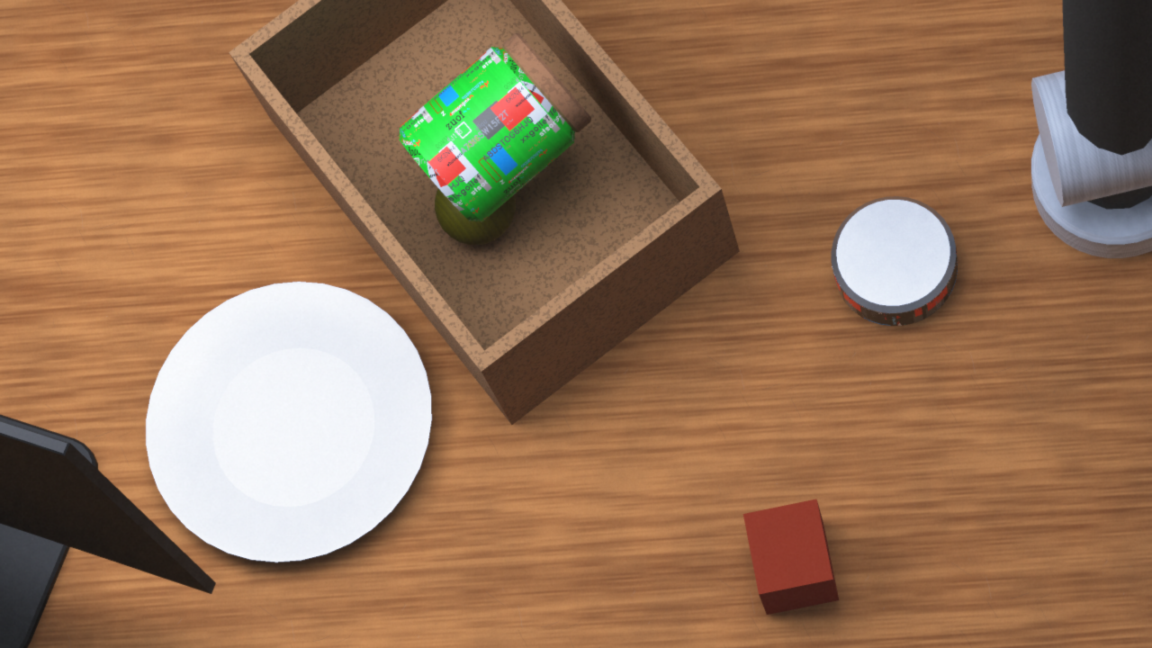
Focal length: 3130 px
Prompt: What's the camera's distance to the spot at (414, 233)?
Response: 2.22 meters.

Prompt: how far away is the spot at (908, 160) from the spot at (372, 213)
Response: 0.38 meters.

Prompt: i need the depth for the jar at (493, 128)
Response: 2.08 meters.

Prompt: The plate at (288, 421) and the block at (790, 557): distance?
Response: 0.38 meters.

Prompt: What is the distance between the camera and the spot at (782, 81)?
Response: 2.22 meters.

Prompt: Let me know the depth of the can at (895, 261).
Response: 2.13 meters.

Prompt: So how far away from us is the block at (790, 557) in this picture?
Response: 2.05 meters.

